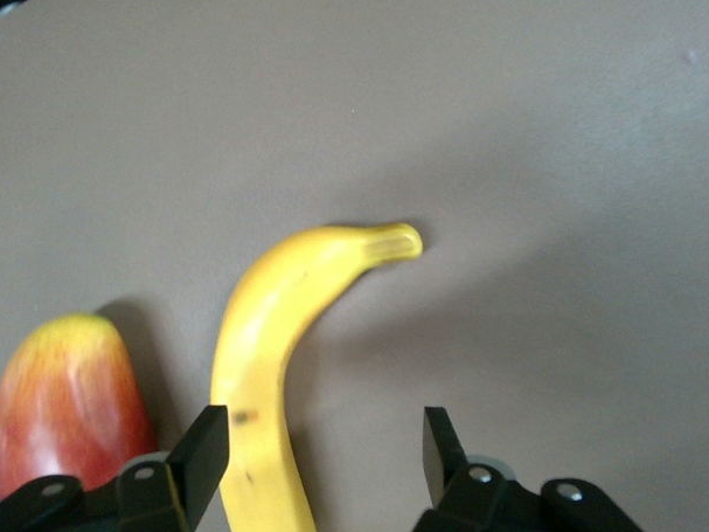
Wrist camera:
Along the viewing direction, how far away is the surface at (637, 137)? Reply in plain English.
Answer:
It's 0.211 m away.
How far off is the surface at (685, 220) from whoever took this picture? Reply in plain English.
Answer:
Roughly 0.210 m from the viewpoint.
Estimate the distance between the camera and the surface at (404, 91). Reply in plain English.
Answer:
Estimated at 0.222 m.
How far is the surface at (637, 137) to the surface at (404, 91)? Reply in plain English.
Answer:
Close to 0.111 m.
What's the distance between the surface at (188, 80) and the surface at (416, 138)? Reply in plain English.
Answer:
0.121 m or so.
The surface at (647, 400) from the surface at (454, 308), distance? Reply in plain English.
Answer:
Straight line: 0.100 m.
